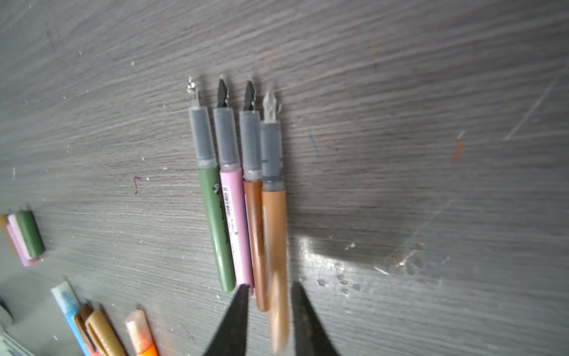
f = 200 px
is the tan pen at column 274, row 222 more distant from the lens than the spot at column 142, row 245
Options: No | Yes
No
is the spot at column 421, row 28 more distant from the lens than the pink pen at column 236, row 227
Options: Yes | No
No
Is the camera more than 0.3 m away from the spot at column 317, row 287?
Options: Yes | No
No
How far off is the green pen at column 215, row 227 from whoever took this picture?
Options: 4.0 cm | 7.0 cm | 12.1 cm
12.1 cm
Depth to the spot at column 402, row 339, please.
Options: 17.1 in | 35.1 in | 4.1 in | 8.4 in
4.1 in
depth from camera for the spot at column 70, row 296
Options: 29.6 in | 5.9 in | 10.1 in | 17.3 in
10.1 in
